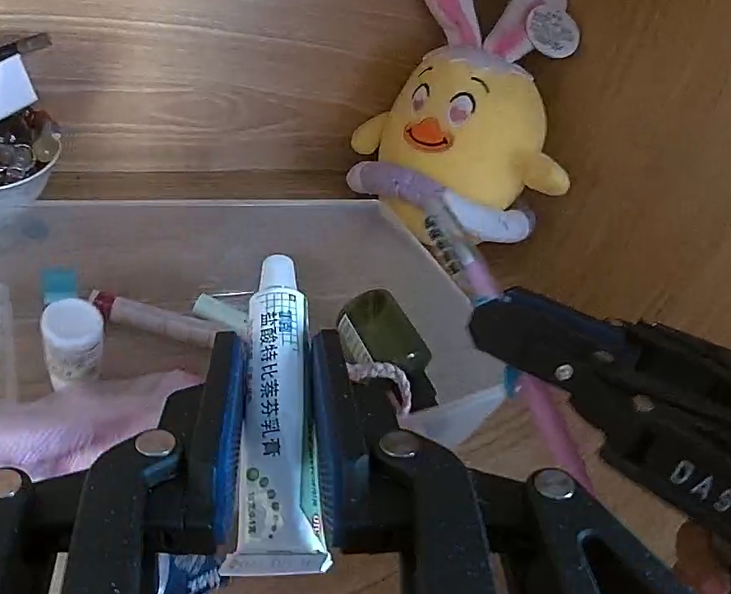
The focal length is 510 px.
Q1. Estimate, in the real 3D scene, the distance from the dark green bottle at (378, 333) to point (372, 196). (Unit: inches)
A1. About 8.1in

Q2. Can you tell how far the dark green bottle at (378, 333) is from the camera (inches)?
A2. About 11.6in

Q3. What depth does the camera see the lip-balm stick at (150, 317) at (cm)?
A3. About 26.5cm

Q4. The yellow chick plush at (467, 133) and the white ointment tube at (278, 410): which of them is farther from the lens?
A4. The yellow chick plush

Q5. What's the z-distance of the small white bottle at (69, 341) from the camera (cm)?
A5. About 19.0cm

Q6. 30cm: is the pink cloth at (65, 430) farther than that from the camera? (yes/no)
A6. No

